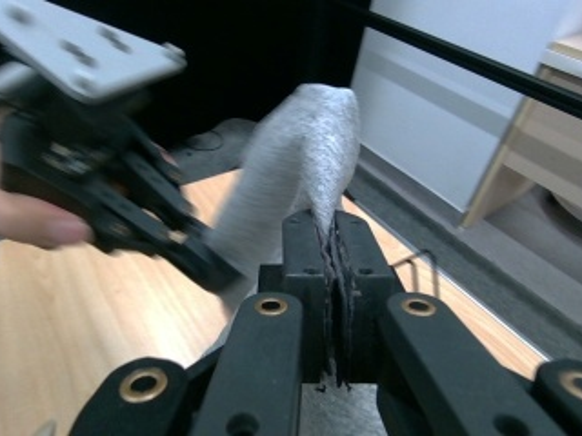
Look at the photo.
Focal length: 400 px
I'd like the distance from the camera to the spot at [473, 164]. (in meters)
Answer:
1.48 metres
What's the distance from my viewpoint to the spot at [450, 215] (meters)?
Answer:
1.62 metres
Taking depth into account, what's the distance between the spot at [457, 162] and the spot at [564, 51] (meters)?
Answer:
0.50 metres
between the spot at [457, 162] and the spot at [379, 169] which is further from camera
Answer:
the spot at [379, 169]
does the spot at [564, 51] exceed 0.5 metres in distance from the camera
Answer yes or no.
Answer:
yes
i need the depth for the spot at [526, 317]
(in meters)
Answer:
1.29 metres
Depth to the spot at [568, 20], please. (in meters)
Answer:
1.13 metres
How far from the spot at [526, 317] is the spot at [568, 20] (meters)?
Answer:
0.91 metres
